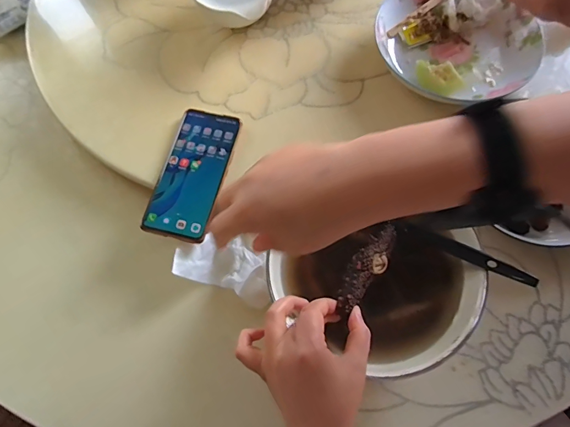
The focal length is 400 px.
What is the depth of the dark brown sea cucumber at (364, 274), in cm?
38.5
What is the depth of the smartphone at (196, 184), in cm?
46.6
